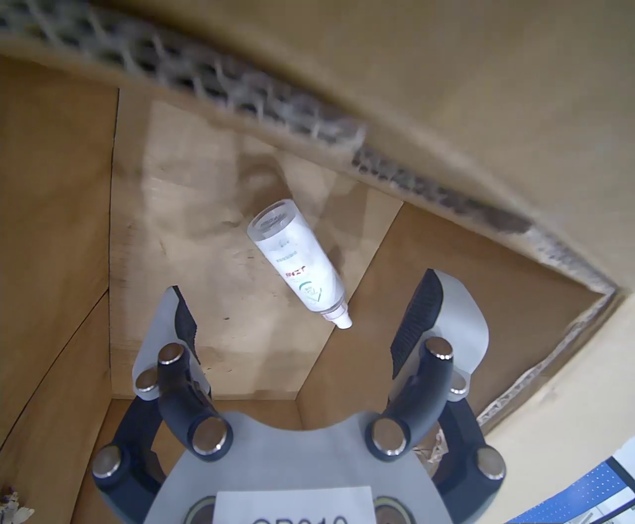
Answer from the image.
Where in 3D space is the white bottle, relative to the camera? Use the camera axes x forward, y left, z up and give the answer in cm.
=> (17.4, 1.0, 0.4)
